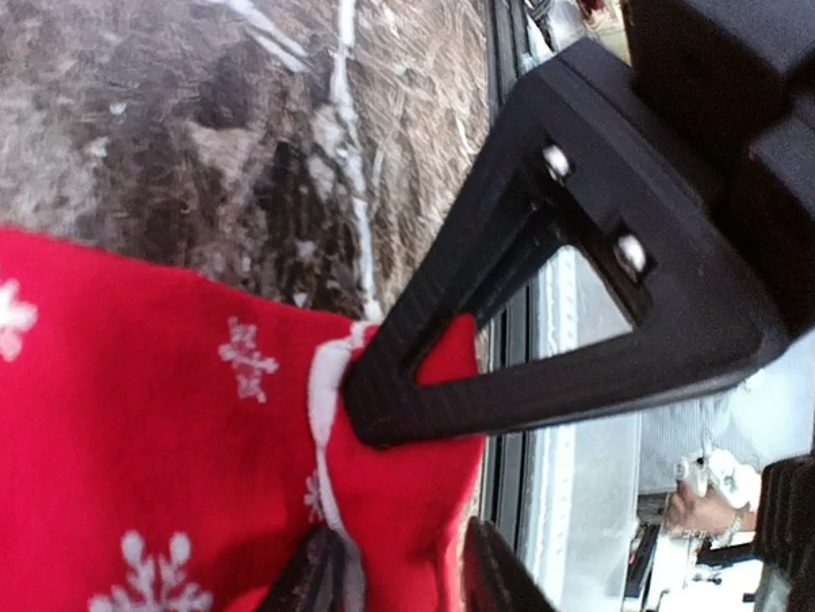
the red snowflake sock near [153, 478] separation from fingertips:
5 centimetres
